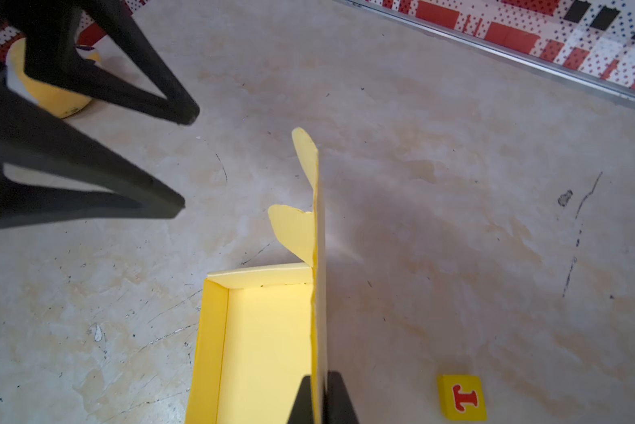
To pick up the small yellow block near (462, 400), how wide is it across? To fit around the small yellow block near (462, 400), the fingers should spread 3.1 centimeters.
between the box near (262, 316) and the small yellow block near (462, 400) which is further from camera Of the box near (262, 316) and the small yellow block near (462, 400), the camera is farther from the box.
